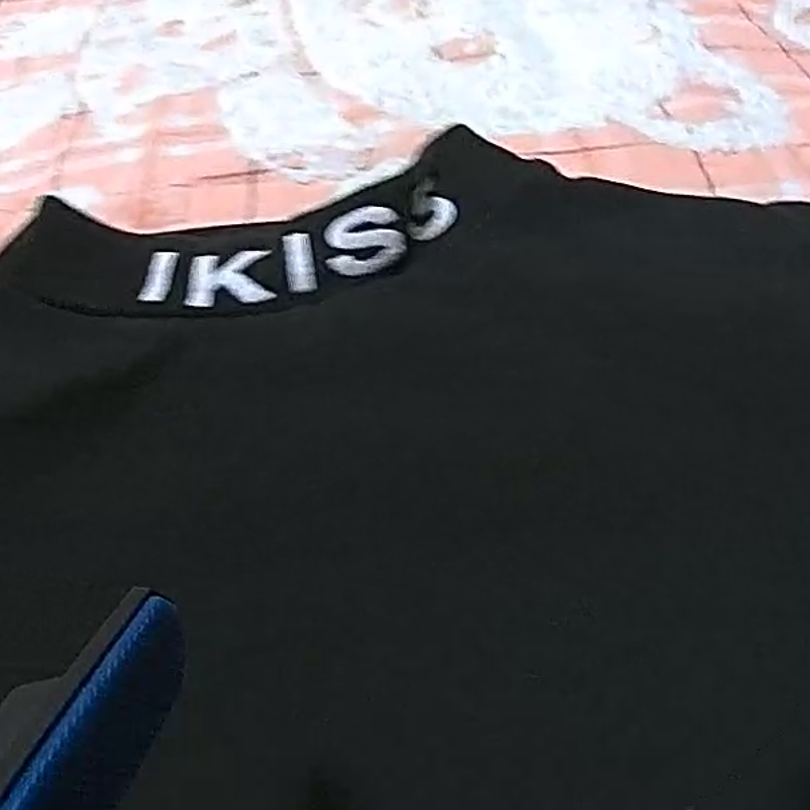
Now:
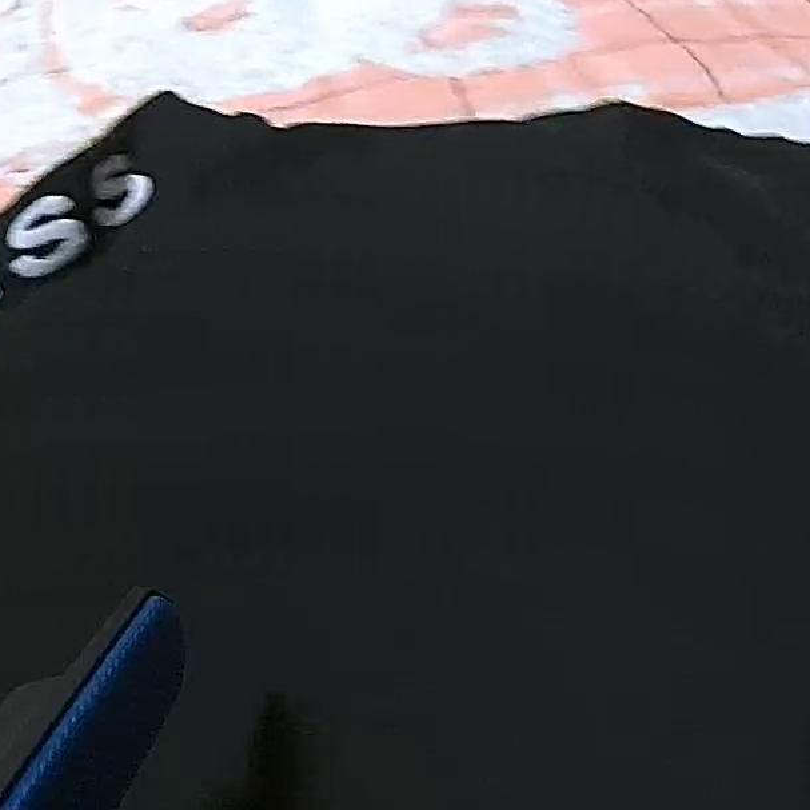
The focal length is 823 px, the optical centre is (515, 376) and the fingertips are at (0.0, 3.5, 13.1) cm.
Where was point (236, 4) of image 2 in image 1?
[483, 41]
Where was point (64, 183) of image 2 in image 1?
[387, 196]
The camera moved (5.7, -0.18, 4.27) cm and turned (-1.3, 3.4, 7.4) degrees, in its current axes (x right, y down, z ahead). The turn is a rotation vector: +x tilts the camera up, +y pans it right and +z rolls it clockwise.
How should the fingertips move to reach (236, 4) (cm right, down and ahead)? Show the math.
In image 1: (483, 41)
Lens distortion: too large to triangulate
Depth ≈ 28.5 cm
Right of the camera ≈ -10.9 cm
Down from the camera ≈ -14.5 cm
From the fingertips = (right, down, depth) - fingertips = (-10.9, -14.5, 28.5) - (0.0, 3.5, 13.1) = (-10.9, -18.0, 15.4) cm
Between the fingers? no
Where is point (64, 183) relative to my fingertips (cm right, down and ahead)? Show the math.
In image 1: (387, 196)
Lens distortion: too large to triangulate
Depth ≈ 18.2 cm
Right of the camera ≈ -11.4 cm
Down from the camera ≈ -4.9 cm
From the fingertips = (right, down, depth) - fingertips = (-11.4, -4.9, 18.2) - (0.0, 3.5, 13.1) = (-11.4, -8.4, 5.1) cm
Between the fingers? no
